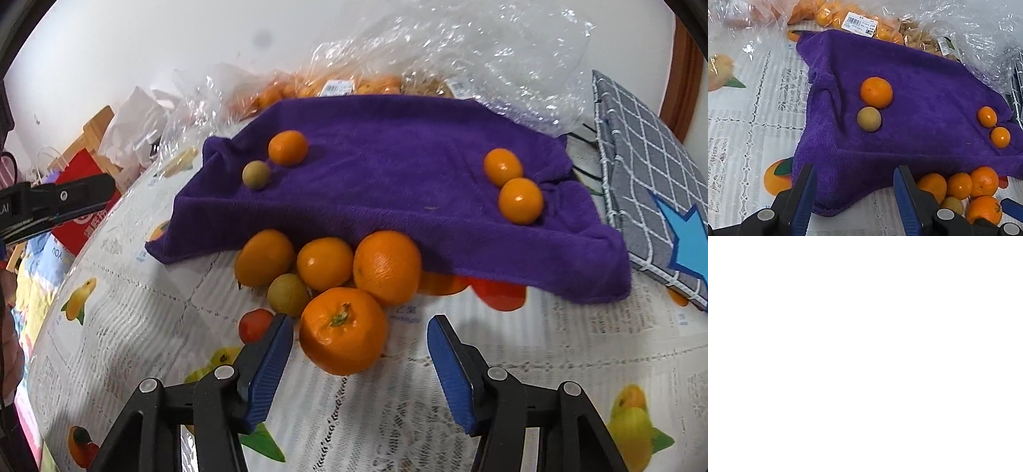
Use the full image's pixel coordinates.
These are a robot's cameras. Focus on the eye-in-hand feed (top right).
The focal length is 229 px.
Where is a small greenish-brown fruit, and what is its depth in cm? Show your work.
Pixel: (869, 119)
Edges: (860, 110), (879, 128)
Size in pixels = √((879 − 860)² + (128 − 110)²) = 26 px
Real size ≈ 2.8 cm
Depth = focal length × real size / size in pixels = 229 × 2.8 / 26 = 24.7 cm
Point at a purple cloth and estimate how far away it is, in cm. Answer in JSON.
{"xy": [918, 93], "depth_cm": 33.7}
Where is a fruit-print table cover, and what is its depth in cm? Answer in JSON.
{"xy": [710, 153], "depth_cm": 18.4}
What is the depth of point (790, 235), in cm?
7.0
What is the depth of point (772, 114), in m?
0.236
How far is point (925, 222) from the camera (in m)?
0.074
